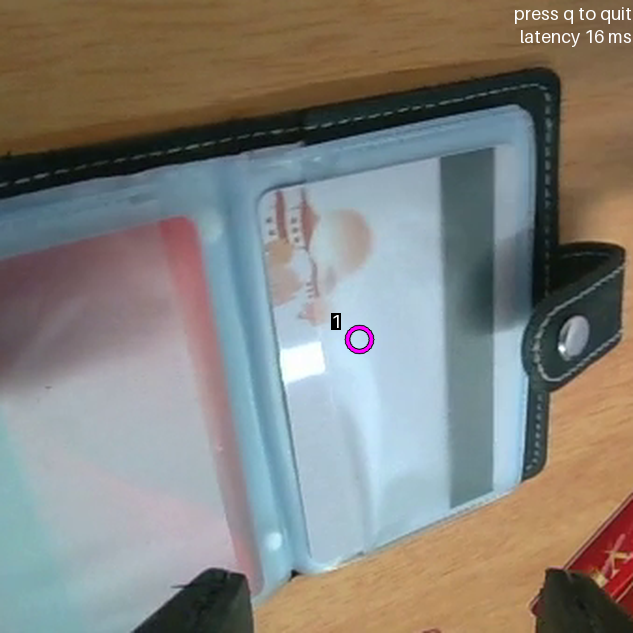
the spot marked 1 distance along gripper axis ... 6 cm.
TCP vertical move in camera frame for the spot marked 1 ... Up.
